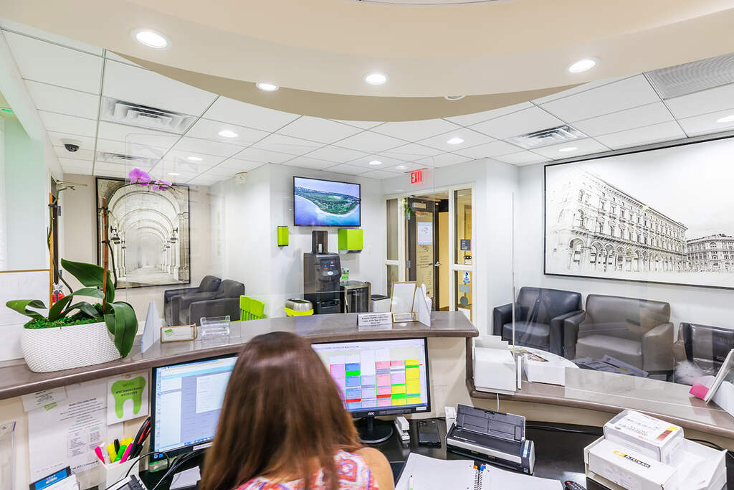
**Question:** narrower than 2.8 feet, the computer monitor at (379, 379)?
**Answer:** yep

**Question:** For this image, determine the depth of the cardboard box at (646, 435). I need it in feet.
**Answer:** Somewhere near 4.0 feet.

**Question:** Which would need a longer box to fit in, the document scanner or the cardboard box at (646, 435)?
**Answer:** The document scanner, at its longest.

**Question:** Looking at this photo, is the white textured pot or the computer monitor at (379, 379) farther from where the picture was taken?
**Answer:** Looks like the computer monitor.

